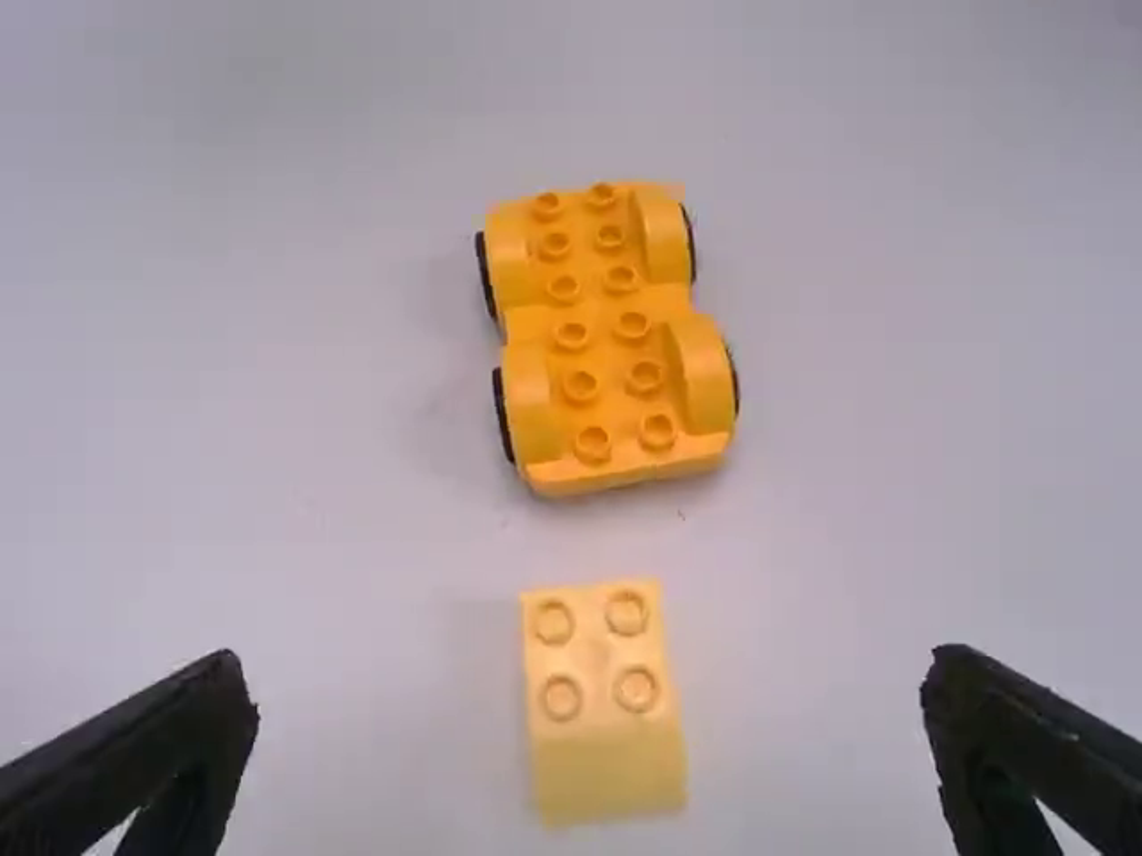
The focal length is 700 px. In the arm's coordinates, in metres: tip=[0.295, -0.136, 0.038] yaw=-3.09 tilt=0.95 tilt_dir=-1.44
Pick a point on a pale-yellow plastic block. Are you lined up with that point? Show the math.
Pale-yellow plastic block: at (605, 716)
Where the gripper would land if lowered straight down: (621, 727)
Gap right in the picture: about -0.003 m
Gap up in the picture: about 0.002 m
Picture right, in the arm's axes = (cos(yaw), sin(yaw)) = (cos(-3.09), sin(-3.09)) = (-0.999, -0.052)
Picture up, in the arm's axes = (-sin(yaw), cos(yaw)) = (0.052, -0.999)
Move = gap right * picture right + gap up * picture up = -0.003 * (-0.999, -0.052) + 0.002 * (0.052, -0.999) = (0.003, -0.002) m
Target = tip + move = (0.295, -0.136) + (0.003, -0.002) = (0.298, -0.138) m
Length of the move = sqrt(0.003^2 + (-0.002)^2) = 0.004 m
Lined up (within 0.02 m)? 0.004 < 0.02, so yes
